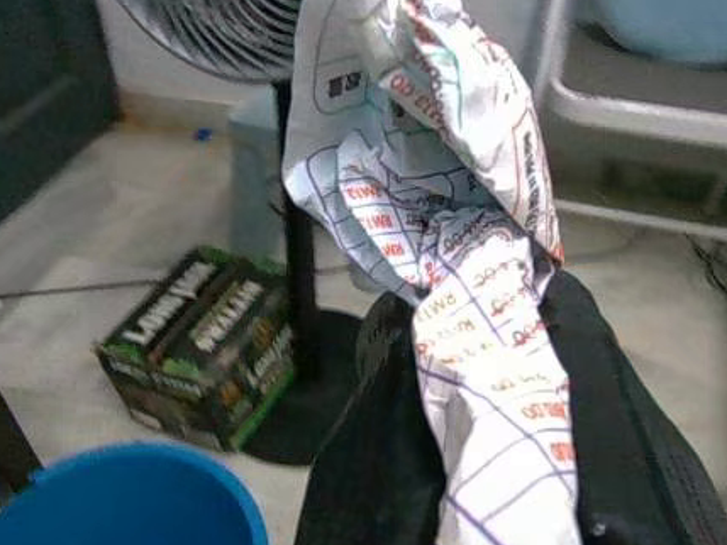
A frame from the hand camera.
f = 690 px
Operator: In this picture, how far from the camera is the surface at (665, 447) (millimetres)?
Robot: 62 mm
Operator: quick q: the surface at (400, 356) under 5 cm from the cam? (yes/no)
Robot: no
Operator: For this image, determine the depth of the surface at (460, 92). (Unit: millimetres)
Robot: 67 mm
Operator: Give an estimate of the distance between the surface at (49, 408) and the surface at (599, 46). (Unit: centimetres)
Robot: 97.9 cm
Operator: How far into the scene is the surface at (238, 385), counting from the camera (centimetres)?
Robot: 92.1 cm
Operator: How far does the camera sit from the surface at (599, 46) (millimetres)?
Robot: 1034 mm
